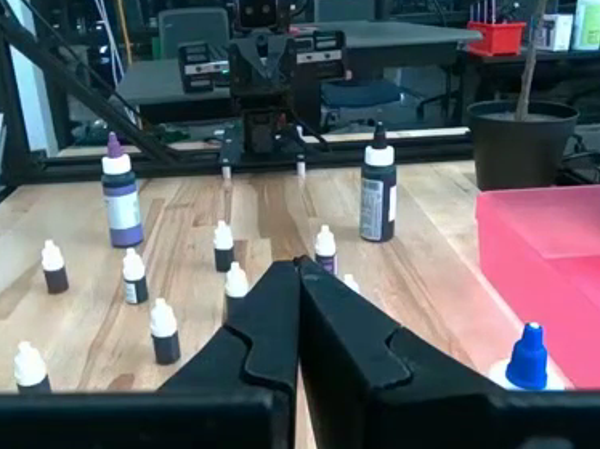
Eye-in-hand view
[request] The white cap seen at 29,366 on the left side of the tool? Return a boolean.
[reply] true
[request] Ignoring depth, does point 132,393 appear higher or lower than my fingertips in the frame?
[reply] lower
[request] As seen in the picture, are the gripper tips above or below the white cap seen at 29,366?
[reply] above
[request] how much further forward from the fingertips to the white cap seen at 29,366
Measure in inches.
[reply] roughly 6.6 inches
